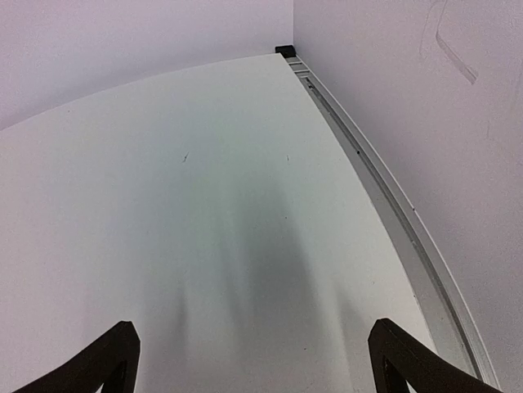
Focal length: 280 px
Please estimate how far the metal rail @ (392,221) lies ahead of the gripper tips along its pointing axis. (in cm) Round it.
10 cm

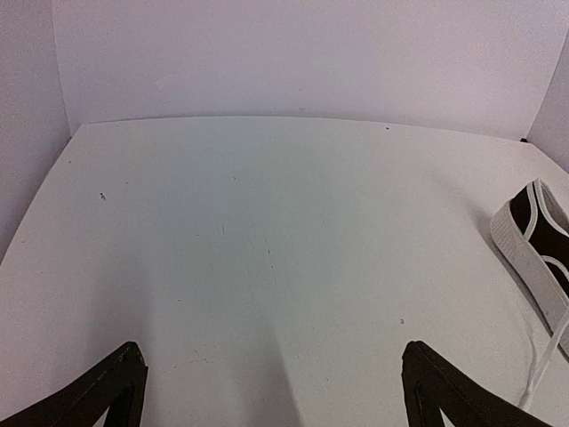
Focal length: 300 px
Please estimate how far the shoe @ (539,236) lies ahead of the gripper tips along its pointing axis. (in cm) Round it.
14 cm

